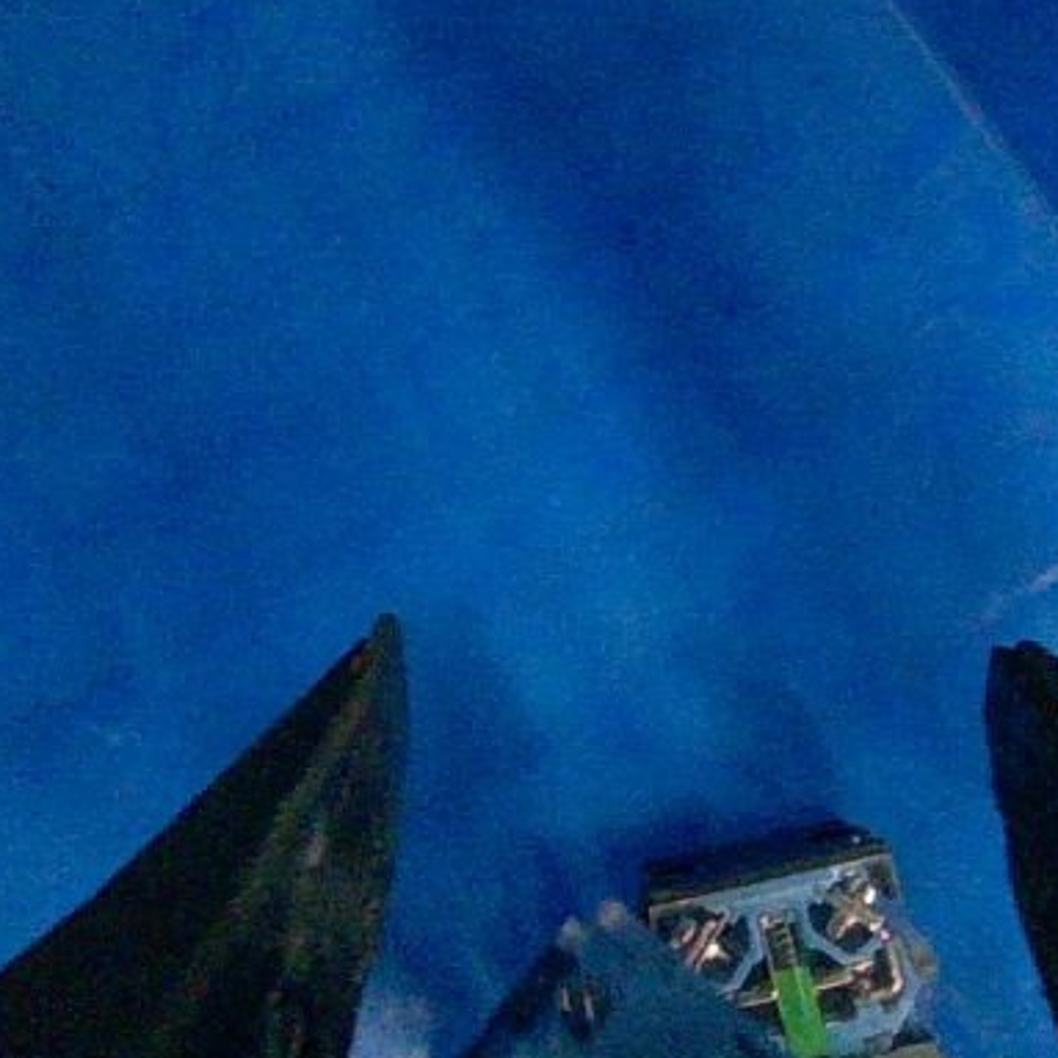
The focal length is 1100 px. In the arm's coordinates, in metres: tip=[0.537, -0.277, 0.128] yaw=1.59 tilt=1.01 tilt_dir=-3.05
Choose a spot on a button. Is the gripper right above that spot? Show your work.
Button: at (788, 946)
Going straight down, the gripper lands at: (706, 800)
Offset right in the image: about 0.011 m
Offset up in the image: about -0.020 m
Image right, in the arm's axes = (cos(yaw), sin(yaw)) = (cos(1.59), sin(1.59)) = (-0.019, 1.000)
Image up, in the arm's axes = (-sin(yaw), cos(yaw)) = (-1.000, -0.019)
Move = offset right * image right + offset up * image up = 0.011 * (-0.019, 1.000) + (-0.020) * (-1.000, -0.019) = (0.020, 0.011) m
New position = tip + move = (0.537, -0.277) + (0.020, 0.011) = (0.557, -0.266) m
Distance to move = sqrt(0.020^2 + 0.011^2) = 0.023 m
Lined up (within 0.02 m)? 0.023 >= 0.02, so no
